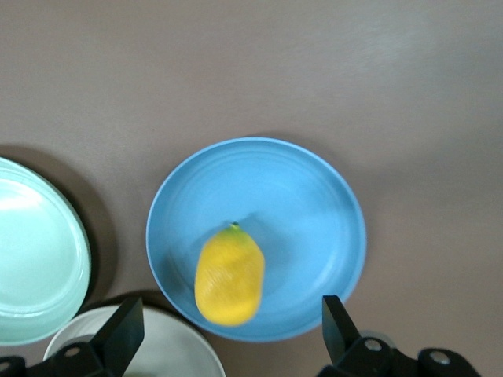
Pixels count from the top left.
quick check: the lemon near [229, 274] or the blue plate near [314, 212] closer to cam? The lemon
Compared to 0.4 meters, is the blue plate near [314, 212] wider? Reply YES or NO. NO
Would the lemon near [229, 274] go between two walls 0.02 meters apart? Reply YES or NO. NO
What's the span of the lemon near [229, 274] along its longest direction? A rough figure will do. About 0.09 meters
